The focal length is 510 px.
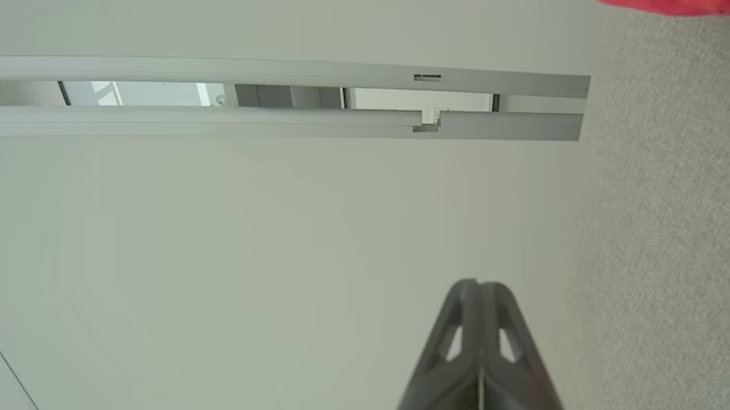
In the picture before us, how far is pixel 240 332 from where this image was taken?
95.6 centimetres

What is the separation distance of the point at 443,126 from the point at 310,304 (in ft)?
1.302

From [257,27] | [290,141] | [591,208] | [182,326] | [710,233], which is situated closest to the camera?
[710,233]

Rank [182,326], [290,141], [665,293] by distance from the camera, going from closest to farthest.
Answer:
[665,293]
[290,141]
[182,326]

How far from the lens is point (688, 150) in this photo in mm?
216

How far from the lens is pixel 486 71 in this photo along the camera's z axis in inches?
26.89

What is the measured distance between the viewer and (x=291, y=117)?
2.466 ft

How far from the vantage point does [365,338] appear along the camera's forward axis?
37.00 inches

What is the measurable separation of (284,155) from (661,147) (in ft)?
1.973

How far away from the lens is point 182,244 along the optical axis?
2.859 feet

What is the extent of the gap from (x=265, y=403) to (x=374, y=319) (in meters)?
0.317

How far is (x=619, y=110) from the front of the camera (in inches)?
11.98

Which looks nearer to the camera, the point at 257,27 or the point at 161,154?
the point at 257,27

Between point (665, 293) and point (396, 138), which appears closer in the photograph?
point (665, 293)

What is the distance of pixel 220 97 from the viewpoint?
762 millimetres

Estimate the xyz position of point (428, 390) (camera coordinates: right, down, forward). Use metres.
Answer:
(0.009, 0.028, 0.074)

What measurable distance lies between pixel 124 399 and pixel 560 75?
0.994 meters

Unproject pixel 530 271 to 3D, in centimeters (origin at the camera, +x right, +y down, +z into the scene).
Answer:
(28.2, 11.4, 83.5)

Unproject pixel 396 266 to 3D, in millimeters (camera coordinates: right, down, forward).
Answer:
(52, 104, 856)

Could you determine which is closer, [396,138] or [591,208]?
[591,208]

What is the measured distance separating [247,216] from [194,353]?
1.072ft

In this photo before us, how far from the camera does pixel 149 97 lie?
0.771m

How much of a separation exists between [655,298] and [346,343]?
0.768m
